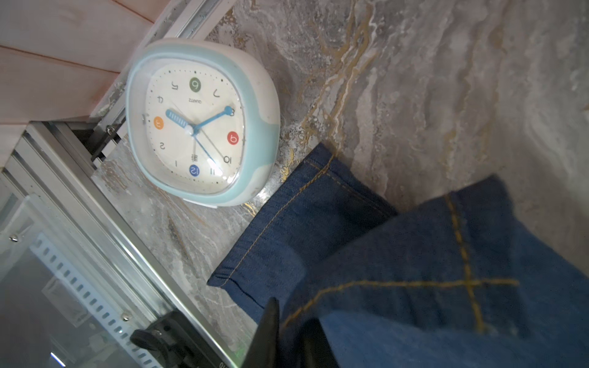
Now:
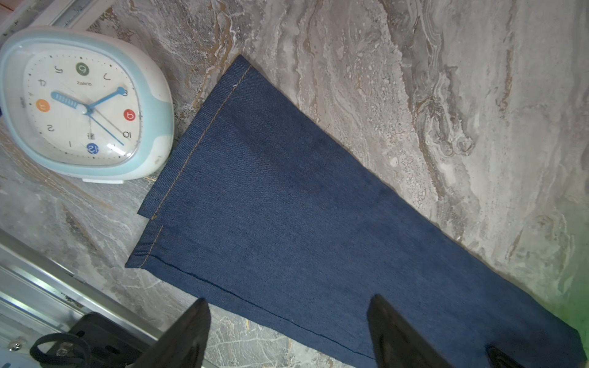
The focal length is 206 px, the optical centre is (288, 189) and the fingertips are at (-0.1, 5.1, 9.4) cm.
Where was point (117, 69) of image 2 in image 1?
[228, 85]
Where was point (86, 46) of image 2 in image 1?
[200, 60]
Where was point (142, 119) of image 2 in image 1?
[245, 144]
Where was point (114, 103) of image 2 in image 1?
[220, 123]
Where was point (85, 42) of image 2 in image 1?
[200, 54]
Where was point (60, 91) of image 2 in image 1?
[174, 109]
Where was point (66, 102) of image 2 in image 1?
[176, 121]
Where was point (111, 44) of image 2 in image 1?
[225, 55]
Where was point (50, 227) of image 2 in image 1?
[156, 230]
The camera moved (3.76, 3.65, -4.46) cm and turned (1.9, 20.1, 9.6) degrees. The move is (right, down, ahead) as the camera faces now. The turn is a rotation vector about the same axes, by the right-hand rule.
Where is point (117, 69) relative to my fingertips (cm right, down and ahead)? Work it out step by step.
Same point in image 1: (228, 85)
Lens distortion: small, but non-square pixels can throw off triangulation
Estimated depth ≈ 14.8 cm
Right of the camera ≈ -12.2 cm
Down from the camera ≈ -8.1 cm
From the fingertips = (right, down, depth) − fingertips = (-12.2, -8.1, 14.8) − (-0.1, 5.1, 9.4) = (-12.1, -13.2, 5.4) cm
Between the fingers? no
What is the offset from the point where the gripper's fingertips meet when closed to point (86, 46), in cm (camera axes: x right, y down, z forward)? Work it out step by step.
Same point in image 1: (200, 60)
Lens distortion: small, but non-square pixels can throw off triangulation
Estimated depth ≈ 13.7 cm
Right of the camera ≈ -13.4 cm
Down from the camera ≈ -8.9 cm
From the fingertips = (right, down, depth) − fingertips = (-13.4, -8.9, 13.7) − (-0.1, 5.1, 9.4) = (-13.3, -14.0, 4.3) cm
Between the fingers? no
